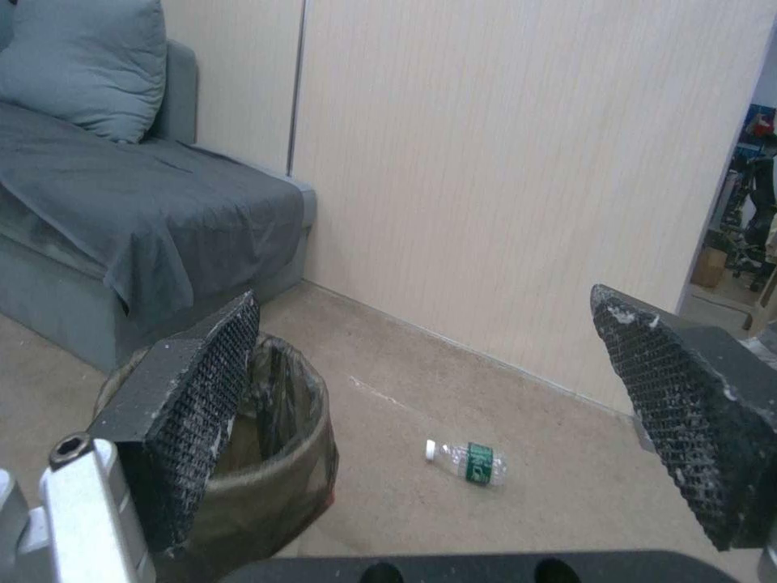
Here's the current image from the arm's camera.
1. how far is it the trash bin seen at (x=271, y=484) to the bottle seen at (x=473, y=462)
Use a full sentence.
The straight-line distance between the trash bin seen at (x=271, y=484) and the bottle seen at (x=473, y=462) is 56.9 centimeters.
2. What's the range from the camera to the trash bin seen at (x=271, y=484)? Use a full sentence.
The trash bin seen at (x=271, y=484) lies at roughly 41.0 centimeters from the camera.
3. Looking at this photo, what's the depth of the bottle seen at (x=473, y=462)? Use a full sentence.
From the viewpoint of this photo, the bottle seen at (x=473, y=462) is 87.0 centimeters away.
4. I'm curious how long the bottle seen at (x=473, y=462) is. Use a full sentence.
Measured along its longest side, the bottle seen at (x=473, y=462) is about 18.4 centimeters.
